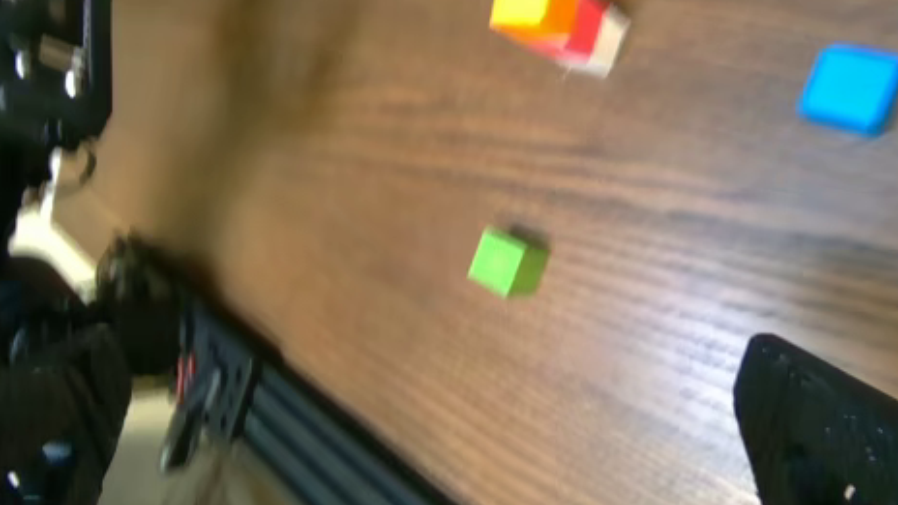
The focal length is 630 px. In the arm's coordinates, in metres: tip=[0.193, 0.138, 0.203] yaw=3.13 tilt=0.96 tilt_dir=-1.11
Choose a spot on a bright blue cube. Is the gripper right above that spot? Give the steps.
Bright blue cube: pixel (854, 80)
Spot straight below the gripper: (749, 330)
Error right in the image ≈ 0.050 m
Error up in the image ≈ 0.092 m
Image right, in the arm's axes = (cos(yaw), sin(yaw)) = (cos(3.13), sin(3.13)) = (-1.000, 0.012)
Image up, in the arm's axes = (-sin(yaw), cos(yaw)) = (-0.012, -1.000)
Move = error right * image right + error up * image up = 0.050 * (-1.000, 0.012) + 0.092 * (-0.012, -1.000) = (-0.051, -0.091) m
New position = tip + move = (0.193, 0.138) + (-0.051, -0.091) = (0.142, 0.047) m
Length of the move = sqrt((-0.051)^2 + (-0.091)^2) = 0.104 m
Lined up (within 0.02 m)? 0.104 >= 0.02, so no
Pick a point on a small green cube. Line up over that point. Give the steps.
Small green cube: pixel (506, 267)
Spot straight below the gripper: (749, 330)
Error right in the image ≈ -0.103 m
Error up in the image ≈ 0.028 m
Image right, in the arm's axes = (cos(yaw), sin(yaw)) = (cos(3.13), sin(3.13)) = (-1.000, 0.012)
Image up, in the arm's axes = (-sin(yaw), cos(yaw)) = (-0.012, -1.000)
Move = error right * image right + error up * image up = -0.103 * (-1.000, 0.012) + 0.028 * (-0.012, -1.000) = (0.103, -0.029) m
New position = tip + move = (0.193, 0.138) + (0.103, -0.029) = (0.296, 0.109) m
Length of the move = sqrt(0.103^2 + (-0.029)^2) = 0.107 m
Lined up already (within 0.02 m)? 0.107 >= 0.02, so no
